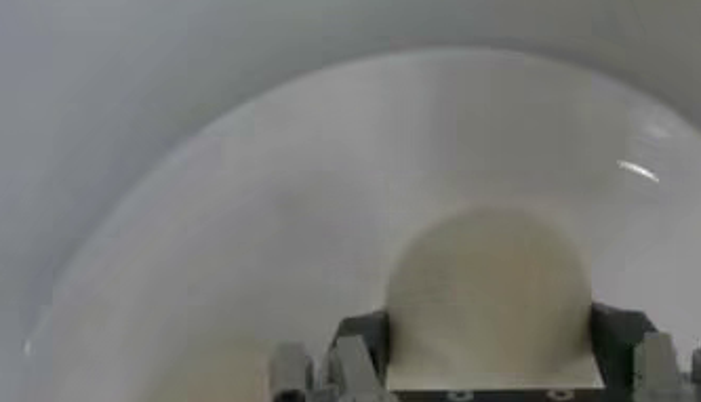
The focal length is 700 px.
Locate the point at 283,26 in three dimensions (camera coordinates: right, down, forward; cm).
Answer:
(-2.4, -6.4, 26.0)

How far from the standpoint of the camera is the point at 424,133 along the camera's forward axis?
25.1 cm

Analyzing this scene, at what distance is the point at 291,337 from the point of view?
0.862 feet

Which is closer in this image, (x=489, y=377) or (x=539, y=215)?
(x=489, y=377)

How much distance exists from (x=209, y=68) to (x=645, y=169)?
0.167 meters

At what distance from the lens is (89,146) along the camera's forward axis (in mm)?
260

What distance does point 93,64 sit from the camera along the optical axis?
25.7 cm

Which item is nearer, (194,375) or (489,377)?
(489,377)

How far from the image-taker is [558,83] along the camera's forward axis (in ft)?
0.794

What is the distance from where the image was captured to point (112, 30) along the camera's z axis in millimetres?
257

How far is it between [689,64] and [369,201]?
144 millimetres

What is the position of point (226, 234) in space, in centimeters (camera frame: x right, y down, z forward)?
(-4.2, 1.1, 25.2)

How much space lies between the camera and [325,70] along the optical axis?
0.236 m

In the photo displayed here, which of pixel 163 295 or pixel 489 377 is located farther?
pixel 163 295

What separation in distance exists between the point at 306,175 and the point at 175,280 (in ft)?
0.184

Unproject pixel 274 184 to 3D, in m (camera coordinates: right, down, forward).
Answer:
(-0.025, -0.006, 0.251)

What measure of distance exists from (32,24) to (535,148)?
0.182 metres

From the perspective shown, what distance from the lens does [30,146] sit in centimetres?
25.9

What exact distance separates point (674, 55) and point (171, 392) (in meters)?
0.230

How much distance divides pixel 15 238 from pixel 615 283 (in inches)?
8.65

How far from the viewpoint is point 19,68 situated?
0.256 metres
